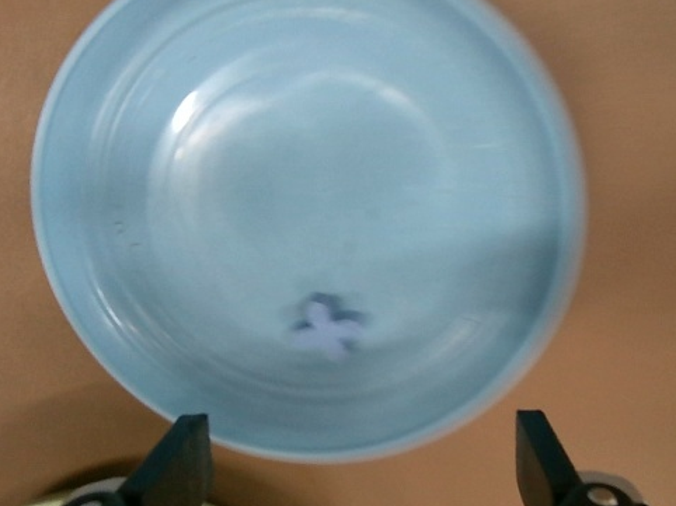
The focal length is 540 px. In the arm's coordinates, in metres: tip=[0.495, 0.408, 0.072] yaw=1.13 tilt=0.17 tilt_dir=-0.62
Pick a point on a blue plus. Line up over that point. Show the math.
Blue plus: pixel (326, 324)
Where the gripper would land: (376, 321)
Gap right in the image ≈ -0.022 m
Gap up in the image ≈ 0.000 m
Image right, in the arm's axes = (cos(yaw), sin(yaw)) = (cos(1.13), sin(1.13)) = (0.427, 0.904)
Image up, in the arm's axes = (-sin(yaw), cos(yaw)) = (-0.904, 0.427)
Move = gap right * image right + gap up * image up = -0.022 * (0.427, 0.904) + 0.000 * (-0.904, 0.427) = (-0.009, -0.020) m
Target = tip + move = (0.495, 0.408) + (-0.009, -0.020) = (0.486, 0.388) m
Length of the move = sqrt((-0.009)^2 + (-0.020)^2) = 0.022 m
Lined up to begin with (within 0.02 m)? 0.022 >= 0.02, so no
